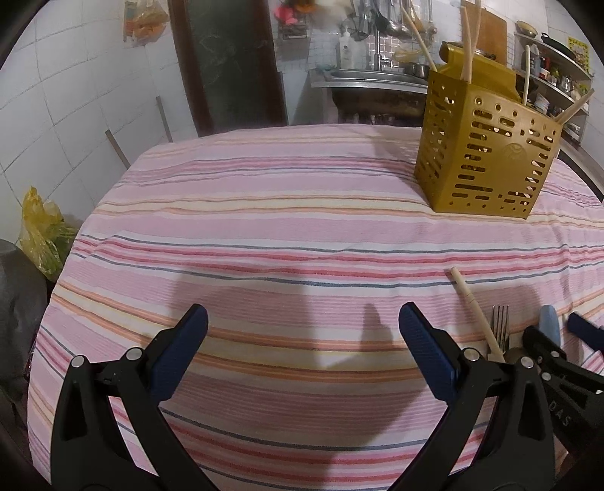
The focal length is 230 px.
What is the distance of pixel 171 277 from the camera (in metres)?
0.165

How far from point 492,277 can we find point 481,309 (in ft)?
0.118

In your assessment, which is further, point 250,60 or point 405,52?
point 250,60

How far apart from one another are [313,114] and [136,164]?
1.265 m

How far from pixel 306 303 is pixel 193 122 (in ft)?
5.556

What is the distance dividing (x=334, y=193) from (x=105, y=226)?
276mm

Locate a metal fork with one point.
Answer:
[500,325]

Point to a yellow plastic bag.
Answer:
(40, 230)

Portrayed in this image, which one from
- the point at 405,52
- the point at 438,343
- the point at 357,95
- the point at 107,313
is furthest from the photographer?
the point at 405,52

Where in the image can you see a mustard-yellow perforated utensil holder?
[487,158]

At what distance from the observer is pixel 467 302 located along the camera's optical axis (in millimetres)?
133

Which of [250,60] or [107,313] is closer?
[107,313]

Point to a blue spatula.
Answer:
(549, 326)

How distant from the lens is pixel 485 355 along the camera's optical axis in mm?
104

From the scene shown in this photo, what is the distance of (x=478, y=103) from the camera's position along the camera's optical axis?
0.385 feet

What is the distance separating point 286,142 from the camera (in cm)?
30.7

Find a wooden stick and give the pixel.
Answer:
(477, 309)

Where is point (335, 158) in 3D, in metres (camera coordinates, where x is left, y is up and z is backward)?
(-0.040, 0.099, -0.268)

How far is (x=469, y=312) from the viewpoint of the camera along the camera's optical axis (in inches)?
5.02

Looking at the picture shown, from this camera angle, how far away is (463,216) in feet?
0.627

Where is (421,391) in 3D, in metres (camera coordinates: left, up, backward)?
(-0.069, -0.086, -0.100)

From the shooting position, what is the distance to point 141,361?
0.058 m
